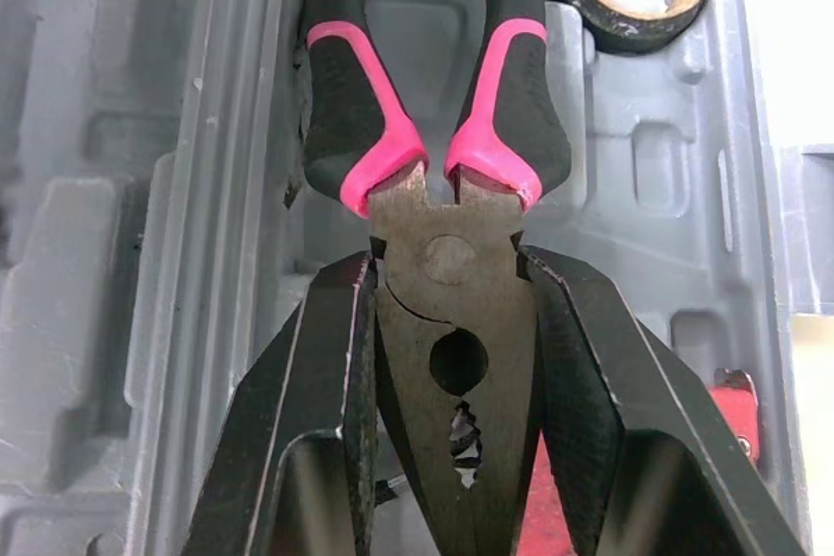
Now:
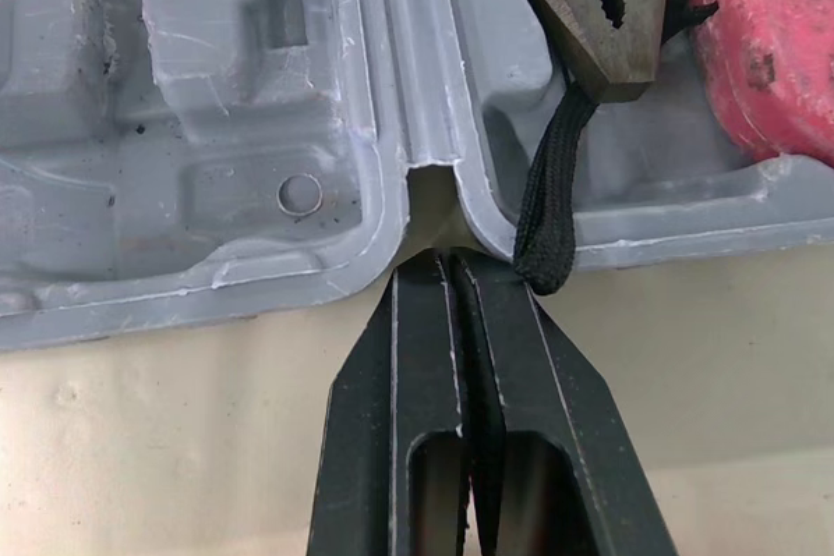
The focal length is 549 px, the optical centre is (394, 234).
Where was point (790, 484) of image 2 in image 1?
out of view
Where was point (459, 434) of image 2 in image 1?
on the gripper
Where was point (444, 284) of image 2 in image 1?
on the gripper
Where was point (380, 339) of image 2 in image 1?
on the gripper
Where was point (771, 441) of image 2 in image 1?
out of view
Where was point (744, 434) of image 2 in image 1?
out of view
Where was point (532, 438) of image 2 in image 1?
on the gripper
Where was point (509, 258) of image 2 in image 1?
out of view
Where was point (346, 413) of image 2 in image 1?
on the gripper
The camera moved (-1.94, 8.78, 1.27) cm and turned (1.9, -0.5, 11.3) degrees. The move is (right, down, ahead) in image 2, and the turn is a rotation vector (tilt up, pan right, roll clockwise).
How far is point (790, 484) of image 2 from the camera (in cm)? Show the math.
Same point in image 1: out of view, so can't triangulate
Depth by eye ≈ 9.4 cm
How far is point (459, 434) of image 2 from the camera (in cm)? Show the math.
Same point in image 1: it moves with the camera, so can't triangulate
Depth by eye ≈ 5.8 cm
